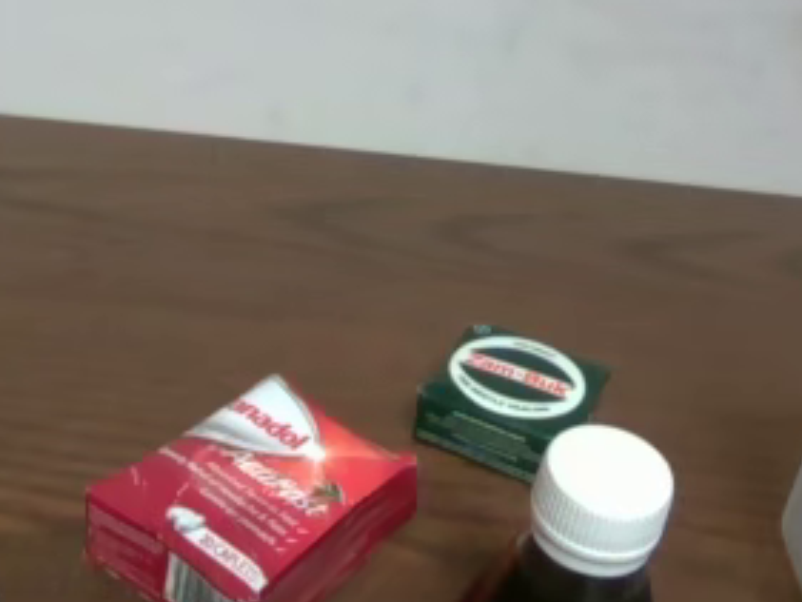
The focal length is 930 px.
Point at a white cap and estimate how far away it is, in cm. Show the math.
Position in the image: (603, 486)
Opposite edges: (577, 571), (624, 431)
Size in pixels = sqrt((624 - 577)**2 + (571 - 431)**2) = 148 px
Real size ~ 3.4 cm
Depth = focal length * real size / size in pixels = 930 * 3.4 / 148 = 21.4 cm
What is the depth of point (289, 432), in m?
0.318
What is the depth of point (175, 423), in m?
0.371
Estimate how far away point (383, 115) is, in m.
0.605
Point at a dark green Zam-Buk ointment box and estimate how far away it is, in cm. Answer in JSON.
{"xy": [515, 389], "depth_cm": 37.2}
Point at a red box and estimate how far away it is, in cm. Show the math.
Position in the image: (235, 523)
Opposite edges: (149, 599), (332, 422)
Size in pixels = sqrt((332 - 149)**2 + (599 - 422)**2) = 255 px
Real size ~ 8.2 cm
Depth = focal length * real size / size in pixels = 930 * 8.2 / 255 = 29.9 cm
